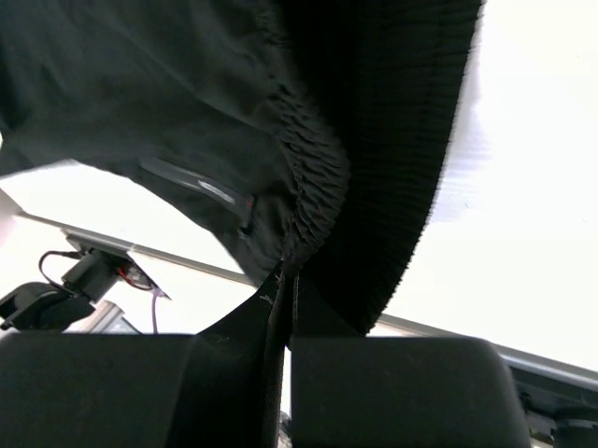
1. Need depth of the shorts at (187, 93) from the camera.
roughly 0.206m
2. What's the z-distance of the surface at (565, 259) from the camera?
roughly 0.168m
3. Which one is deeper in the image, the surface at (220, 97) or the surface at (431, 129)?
the surface at (220, 97)
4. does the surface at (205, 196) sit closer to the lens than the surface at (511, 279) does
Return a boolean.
false
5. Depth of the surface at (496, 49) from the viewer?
roughly 0.122m
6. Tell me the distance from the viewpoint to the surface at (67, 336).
roughly 0.034m
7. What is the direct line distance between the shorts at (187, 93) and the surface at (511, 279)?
roughly 0.204m
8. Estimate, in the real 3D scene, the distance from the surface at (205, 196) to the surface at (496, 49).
roughly 0.200m
